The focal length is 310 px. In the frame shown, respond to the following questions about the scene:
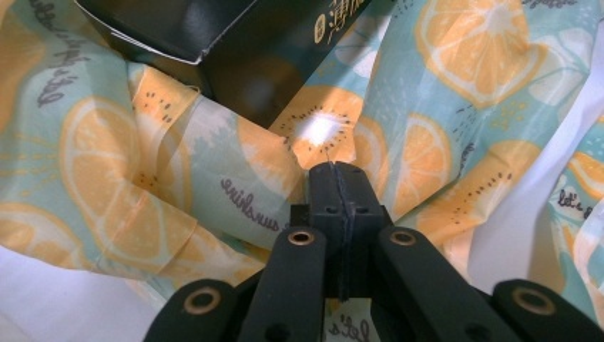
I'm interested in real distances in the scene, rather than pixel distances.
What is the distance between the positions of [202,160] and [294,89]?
0.060 m

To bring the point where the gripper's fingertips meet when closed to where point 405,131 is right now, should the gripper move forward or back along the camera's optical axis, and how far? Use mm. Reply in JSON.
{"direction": "back", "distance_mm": 24}

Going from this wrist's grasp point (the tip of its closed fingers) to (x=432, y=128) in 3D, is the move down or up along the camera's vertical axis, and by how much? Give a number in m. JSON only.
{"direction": "up", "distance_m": 0.020}

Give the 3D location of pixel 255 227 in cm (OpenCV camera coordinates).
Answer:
(-1.3, 1.5, 8.3)

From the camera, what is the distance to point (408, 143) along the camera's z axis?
8.7 centimetres

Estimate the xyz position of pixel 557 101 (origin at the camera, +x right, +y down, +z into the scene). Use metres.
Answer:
(0.076, -0.021, 0.092)

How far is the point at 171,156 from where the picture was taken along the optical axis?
0.084 m

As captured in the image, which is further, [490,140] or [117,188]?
[490,140]

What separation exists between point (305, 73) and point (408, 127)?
58 mm

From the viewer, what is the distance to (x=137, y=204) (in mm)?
71

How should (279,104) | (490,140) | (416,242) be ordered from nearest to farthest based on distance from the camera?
(416,242)
(490,140)
(279,104)

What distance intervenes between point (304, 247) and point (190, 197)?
0.136 ft

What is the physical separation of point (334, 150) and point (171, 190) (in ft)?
0.202

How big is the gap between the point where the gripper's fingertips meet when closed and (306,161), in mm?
15

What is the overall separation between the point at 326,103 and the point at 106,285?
10.7 cm

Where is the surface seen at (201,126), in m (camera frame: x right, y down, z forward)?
(-0.028, -0.012, 0.085)

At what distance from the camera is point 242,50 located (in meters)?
0.089

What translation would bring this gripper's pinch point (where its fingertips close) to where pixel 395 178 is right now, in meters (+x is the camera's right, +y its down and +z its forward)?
(0.017, -0.005, -0.026)

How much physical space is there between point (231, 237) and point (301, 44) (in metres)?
0.076

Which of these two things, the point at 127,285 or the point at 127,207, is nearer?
the point at 127,207

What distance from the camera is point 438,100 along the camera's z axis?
0.092m

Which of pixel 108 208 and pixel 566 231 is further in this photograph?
pixel 566 231

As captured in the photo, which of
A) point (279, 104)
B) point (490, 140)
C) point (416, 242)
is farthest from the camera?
point (279, 104)

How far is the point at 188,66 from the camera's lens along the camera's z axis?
0.077m

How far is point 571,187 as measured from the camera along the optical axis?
10.9cm

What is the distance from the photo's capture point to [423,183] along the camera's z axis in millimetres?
88

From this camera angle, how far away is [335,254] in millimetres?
75
